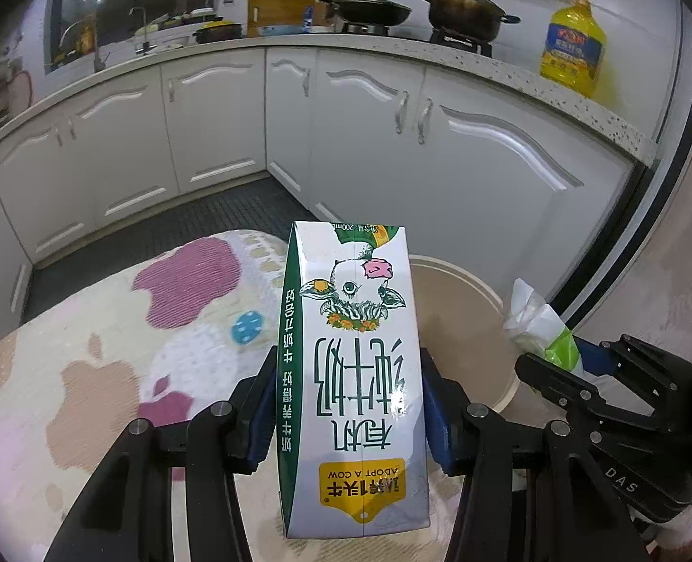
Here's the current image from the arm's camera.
Distance of the dark floor mat located at 201,217 from the lens?
Answer:
about 46.4 inches
At which pixel can you see a patterned cloth, and how far away, in inches?
Answer:
115,354, 8.1 inches
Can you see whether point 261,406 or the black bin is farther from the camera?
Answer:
no black bin visible
